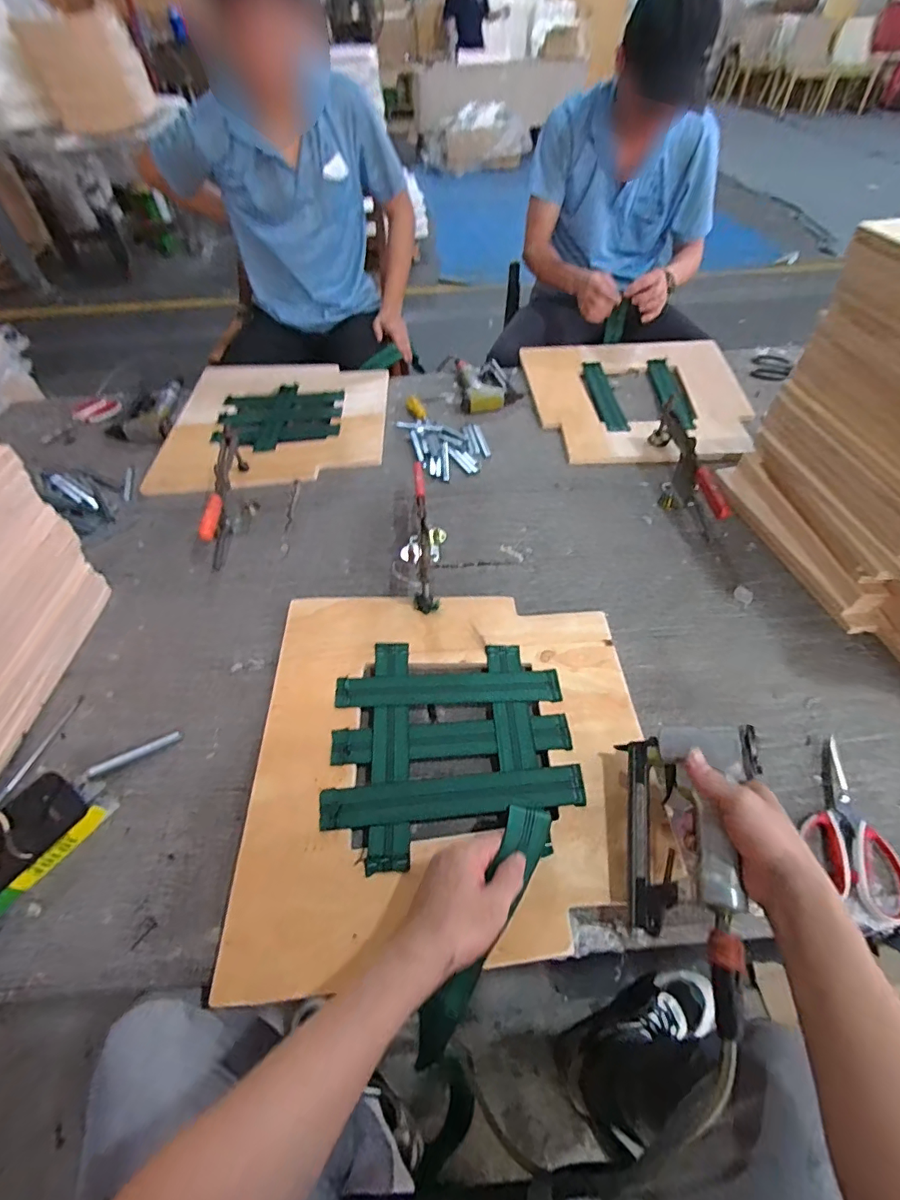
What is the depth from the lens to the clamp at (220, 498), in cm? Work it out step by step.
Edge pixels: (237, 440), (212, 563)
Real size across the line of sight: about 22.6 cm
Size in the image = sqrt((237 - 212)^2 + (563 - 440)^2) = 126 px
Focal length: about 500 px
Depth = focal length * real size / size in the image = 500 * 22.6 / 126 = 89.7 cm
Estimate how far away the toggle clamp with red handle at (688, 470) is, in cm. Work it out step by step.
Edge pixels: (672, 394), (709, 540)
Real size across the line of sight: about 27.3 cm
Size in the image = sqrt((709 - 672)^2 + (540 - 394)^2) = 151 px
Depth = focal length * real size / size in the image = 500 * 27.3 / 151 = 90.4 cm
